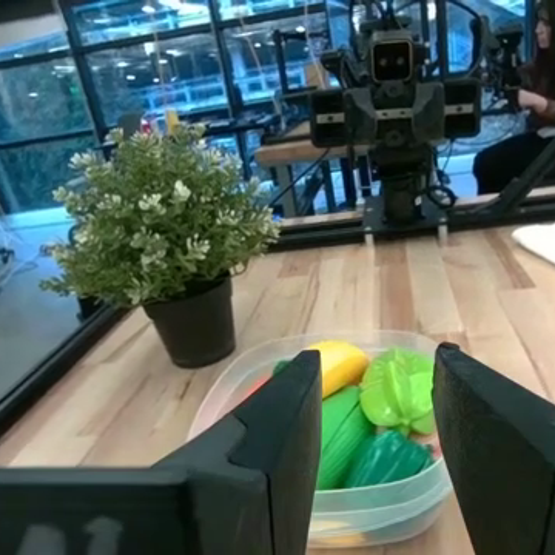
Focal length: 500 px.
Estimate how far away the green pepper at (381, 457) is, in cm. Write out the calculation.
Physical span ≈ 4.1 cm
Opposite edges: (354, 463), (428, 448)
Span in pixels = sqrt((428 - 354)^2 + (463 - 448)^2) = 76 px
Distance from the camera = focal length * physical span / span in pixels = 500 * 4.1 / 76 = 27.0 cm
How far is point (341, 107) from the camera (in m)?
0.555
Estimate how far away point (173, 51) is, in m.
3.680
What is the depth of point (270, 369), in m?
0.384
